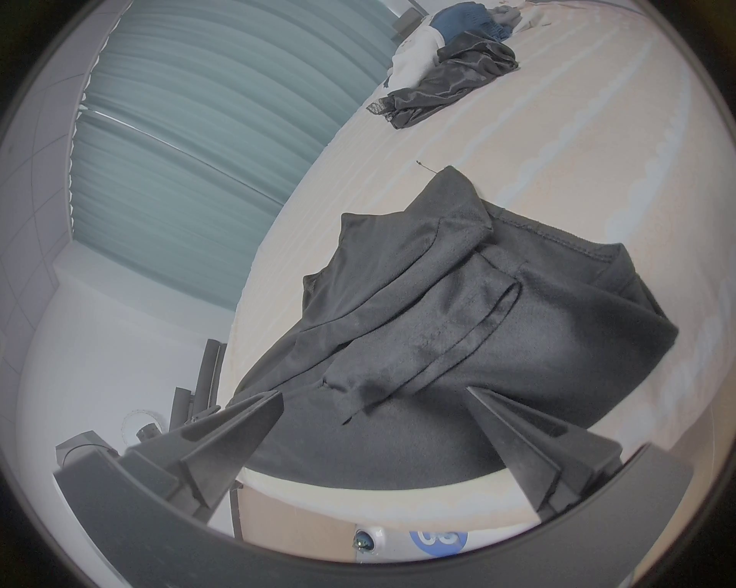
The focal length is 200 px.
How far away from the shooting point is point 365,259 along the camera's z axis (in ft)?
0.678

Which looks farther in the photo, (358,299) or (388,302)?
(358,299)

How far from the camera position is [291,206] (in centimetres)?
89.8

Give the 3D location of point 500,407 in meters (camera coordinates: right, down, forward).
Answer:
(0.052, 0.044, 0.062)

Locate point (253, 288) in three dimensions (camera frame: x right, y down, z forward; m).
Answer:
(-0.529, -0.026, 0.847)

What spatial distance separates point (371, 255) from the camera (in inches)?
7.95

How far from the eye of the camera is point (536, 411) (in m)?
0.052

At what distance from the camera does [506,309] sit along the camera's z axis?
0.092m

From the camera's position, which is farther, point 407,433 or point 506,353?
point 407,433

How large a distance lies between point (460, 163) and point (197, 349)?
9.218 feet

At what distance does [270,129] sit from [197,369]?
2502 millimetres

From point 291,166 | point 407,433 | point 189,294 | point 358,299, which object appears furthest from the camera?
point 189,294

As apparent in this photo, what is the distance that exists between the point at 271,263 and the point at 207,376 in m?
1.995

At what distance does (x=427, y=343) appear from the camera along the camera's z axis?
114 mm

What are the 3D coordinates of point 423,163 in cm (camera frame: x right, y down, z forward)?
(6.6, -15.5, 20.4)

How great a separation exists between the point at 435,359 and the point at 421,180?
184mm

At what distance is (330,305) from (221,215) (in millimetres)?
1941

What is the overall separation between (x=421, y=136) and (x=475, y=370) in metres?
0.301

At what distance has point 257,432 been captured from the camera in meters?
0.066

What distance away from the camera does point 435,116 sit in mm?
225

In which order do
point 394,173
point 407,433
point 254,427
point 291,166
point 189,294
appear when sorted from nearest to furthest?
point 254,427, point 407,433, point 394,173, point 291,166, point 189,294

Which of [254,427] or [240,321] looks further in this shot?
[240,321]

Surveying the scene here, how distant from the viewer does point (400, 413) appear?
0.372 ft
